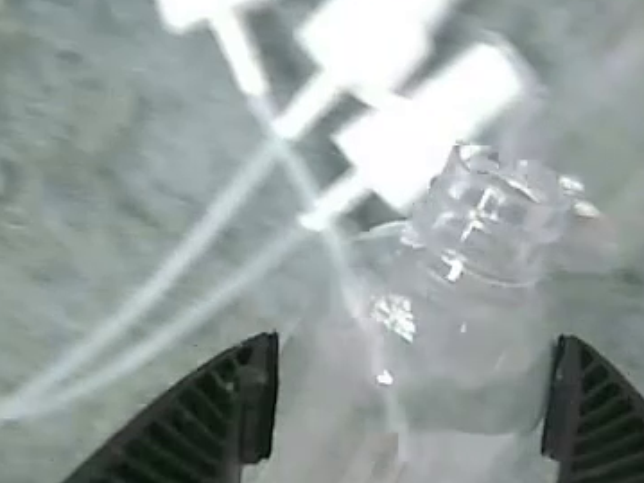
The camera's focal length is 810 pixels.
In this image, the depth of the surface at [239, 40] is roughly 0.19 meters.
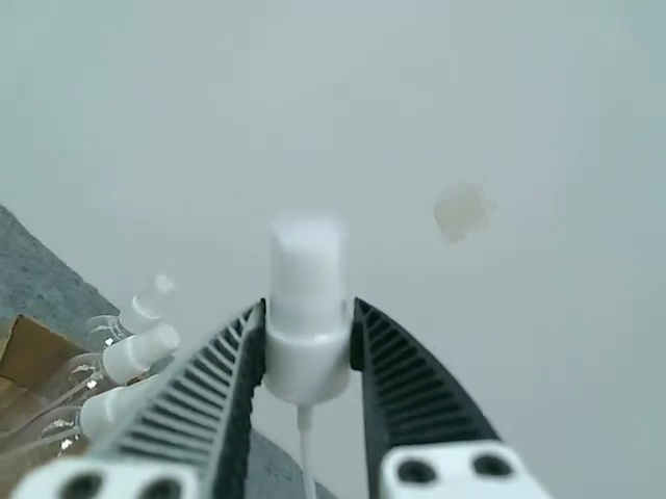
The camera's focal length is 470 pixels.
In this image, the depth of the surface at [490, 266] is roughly 0.56 meters.
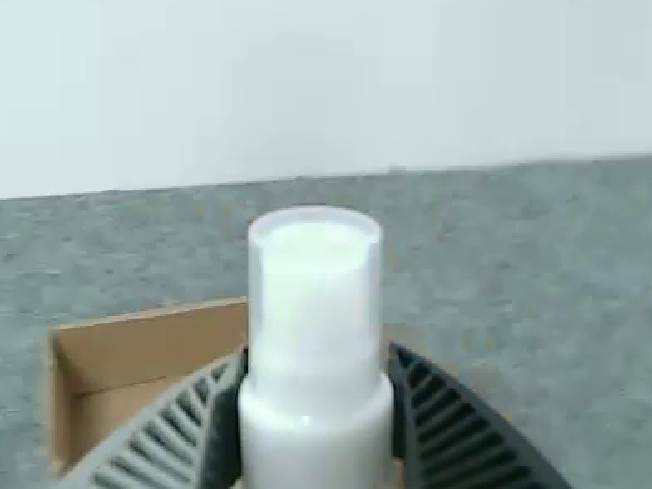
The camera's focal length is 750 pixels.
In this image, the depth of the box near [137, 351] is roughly 0.35 meters.
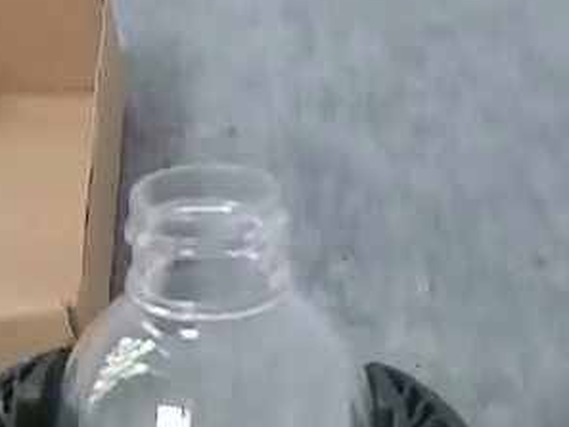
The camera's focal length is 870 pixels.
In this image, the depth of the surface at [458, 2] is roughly 0.34 meters.
